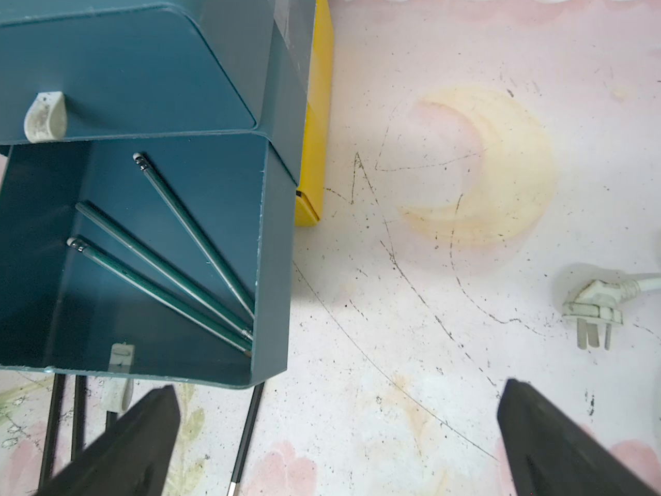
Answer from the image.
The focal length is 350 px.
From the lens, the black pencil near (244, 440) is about 27.2cm away.
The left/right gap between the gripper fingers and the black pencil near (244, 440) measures 7.2cm left.
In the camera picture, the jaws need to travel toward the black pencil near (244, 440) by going down.
